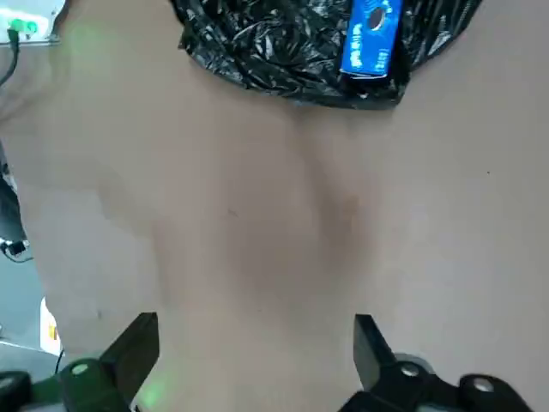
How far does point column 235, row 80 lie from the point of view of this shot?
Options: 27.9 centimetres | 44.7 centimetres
44.7 centimetres

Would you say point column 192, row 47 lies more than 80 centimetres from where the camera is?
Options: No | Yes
No

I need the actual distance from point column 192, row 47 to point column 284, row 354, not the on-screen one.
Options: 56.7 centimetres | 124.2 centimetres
56.7 centimetres

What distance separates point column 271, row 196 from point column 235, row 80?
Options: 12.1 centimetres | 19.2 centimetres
19.2 centimetres

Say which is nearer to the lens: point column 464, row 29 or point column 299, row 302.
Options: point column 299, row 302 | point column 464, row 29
point column 464, row 29

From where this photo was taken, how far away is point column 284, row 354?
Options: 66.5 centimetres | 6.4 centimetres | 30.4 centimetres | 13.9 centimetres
66.5 centimetres

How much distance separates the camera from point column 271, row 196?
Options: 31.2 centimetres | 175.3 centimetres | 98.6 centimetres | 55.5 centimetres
55.5 centimetres

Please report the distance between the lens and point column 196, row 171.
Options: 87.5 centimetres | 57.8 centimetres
57.8 centimetres

